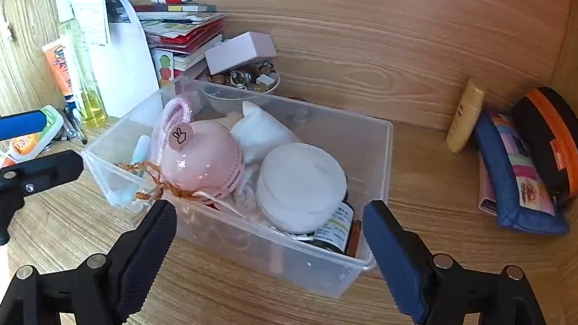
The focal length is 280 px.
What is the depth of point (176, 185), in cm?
18.2
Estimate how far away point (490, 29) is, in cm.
26.0
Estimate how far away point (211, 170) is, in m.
0.181
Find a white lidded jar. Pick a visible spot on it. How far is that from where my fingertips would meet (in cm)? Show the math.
Where the fingertips would meet: pixel (271, 208), depth ≈ 12.9 cm
White lidded jar: pixel (301, 182), depth ≈ 19.3 cm
Ahead = object depth - fingertip depth = 19.3 - 12.9 = 6.4 cm
Right of the fingertips ≈ 2.2 cm
Down from the fingertips ≈ -0.1 cm
Distance = √(ahead² + right² + down²) = √(6.4² + 2.2² + (-0.1)²) = 6.8 cm
